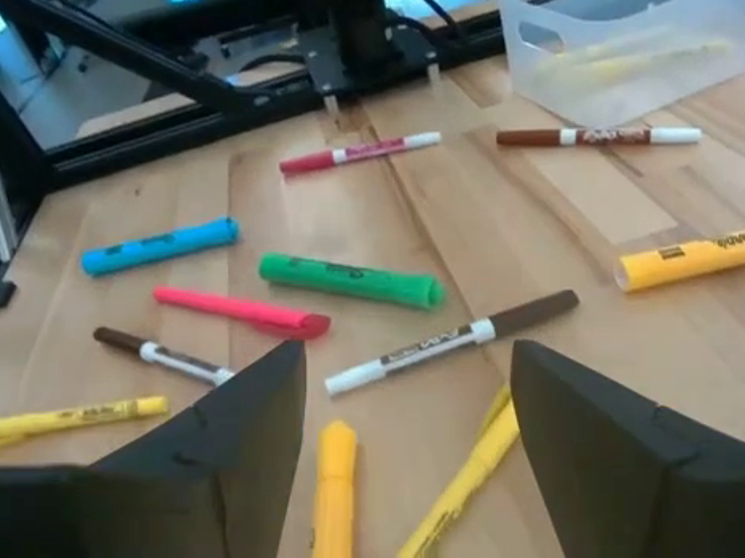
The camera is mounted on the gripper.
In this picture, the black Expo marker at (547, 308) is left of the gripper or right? right
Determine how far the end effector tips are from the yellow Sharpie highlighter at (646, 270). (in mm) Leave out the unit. 201
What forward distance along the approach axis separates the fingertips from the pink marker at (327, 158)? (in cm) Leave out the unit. 34.2
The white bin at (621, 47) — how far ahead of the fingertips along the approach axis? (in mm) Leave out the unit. 295
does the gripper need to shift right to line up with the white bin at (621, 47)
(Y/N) Y
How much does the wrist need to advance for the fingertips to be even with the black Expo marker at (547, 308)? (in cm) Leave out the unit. 14.6
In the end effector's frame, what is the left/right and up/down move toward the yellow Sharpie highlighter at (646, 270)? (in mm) right: 132; down: 34
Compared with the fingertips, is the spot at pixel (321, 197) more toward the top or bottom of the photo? top
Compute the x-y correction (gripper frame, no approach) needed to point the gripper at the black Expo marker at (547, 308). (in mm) right: 84; down: 54
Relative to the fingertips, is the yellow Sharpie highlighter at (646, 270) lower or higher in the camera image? higher
